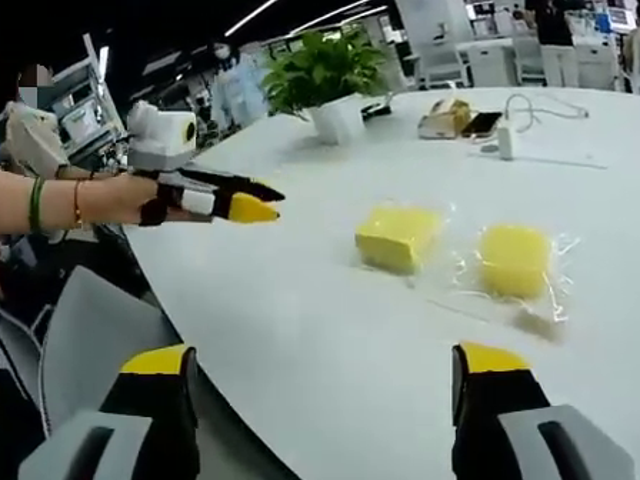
Prompt: which one is more distant the point at x=189, y=292 or the point at x=360, y=149
Reply in plain English.
Response: Looking at the point at x=189, y=292 and the point at x=360, y=149, the one further back is the point at x=360, y=149.

Prompt: What's the depth of the point at x=296, y=363 in this frame? Round it. Reply in plain English.
Response: The distance from the camera to the point at x=296, y=363 is 0.30 m.

Prompt: how far between the point at x=423, y=352 and the point at x=169, y=376
Round it. Reply in plain English.
Response: The point at x=423, y=352 and the point at x=169, y=376 are 0.23 m apart.

Prompt: Compare the depth of the point at x=213, y=227 and the point at x=169, y=376; which is closer to the camera? Reply in plain English.
Response: Checking the point at x=213, y=227 against the point at x=169, y=376, the one with less depth is the point at x=169, y=376.

Prompt: Camera-to-point at x=459, y=335 range? Round it. Reply in plain English.
Response: From where the picture was taken, the point at x=459, y=335 is about 0.25 m away.

Prompt: how far away is the point at x=423, y=352 from the camera in this shot
Round it. Reply in plain English.
Response: The picture puts the point at x=423, y=352 at a depth of 0.26 m.

